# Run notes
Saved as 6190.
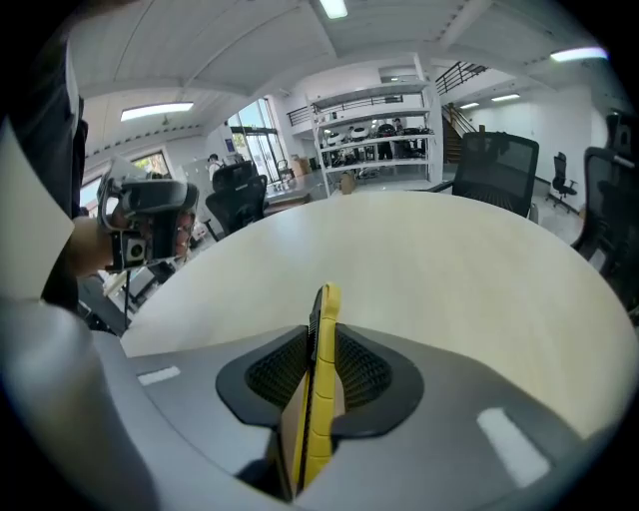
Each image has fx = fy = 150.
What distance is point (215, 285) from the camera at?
0.250 metres
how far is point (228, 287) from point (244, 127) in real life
6.595 metres
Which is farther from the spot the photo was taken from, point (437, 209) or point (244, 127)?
point (244, 127)
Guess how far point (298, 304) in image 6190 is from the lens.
0.176 metres
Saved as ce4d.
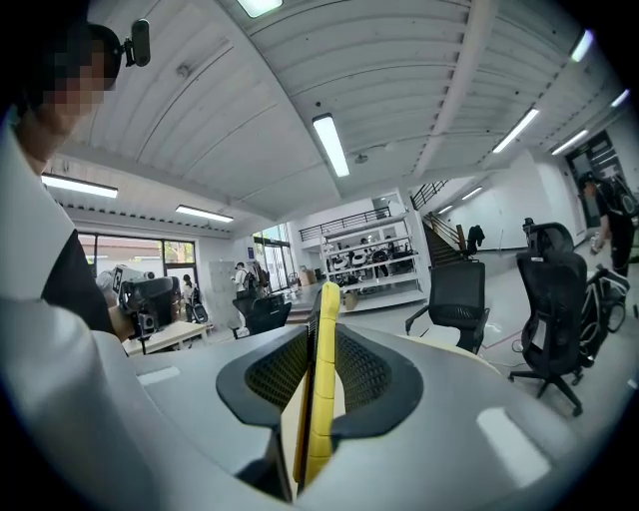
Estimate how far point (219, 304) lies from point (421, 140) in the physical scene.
5.648 metres
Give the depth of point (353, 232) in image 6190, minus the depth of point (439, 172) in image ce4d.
-2.581 metres
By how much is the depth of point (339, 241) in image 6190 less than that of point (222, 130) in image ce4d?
0.965 metres
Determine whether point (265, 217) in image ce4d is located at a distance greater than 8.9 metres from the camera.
no
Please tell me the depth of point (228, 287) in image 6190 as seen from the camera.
0.235 metres
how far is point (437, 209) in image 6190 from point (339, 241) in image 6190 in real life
0.237 metres
